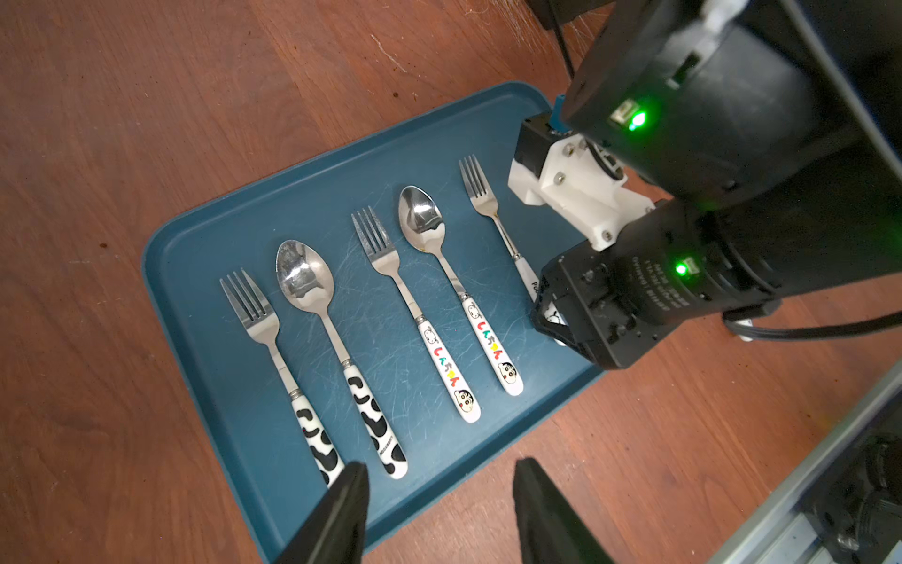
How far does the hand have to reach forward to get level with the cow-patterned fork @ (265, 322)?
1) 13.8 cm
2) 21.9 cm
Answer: 1
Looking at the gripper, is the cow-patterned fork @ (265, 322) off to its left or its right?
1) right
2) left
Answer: 2
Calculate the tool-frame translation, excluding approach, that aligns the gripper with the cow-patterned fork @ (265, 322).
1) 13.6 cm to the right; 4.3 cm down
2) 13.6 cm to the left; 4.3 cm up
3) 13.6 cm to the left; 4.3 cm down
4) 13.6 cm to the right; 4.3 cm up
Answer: 3
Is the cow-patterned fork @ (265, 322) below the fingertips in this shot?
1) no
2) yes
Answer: 1
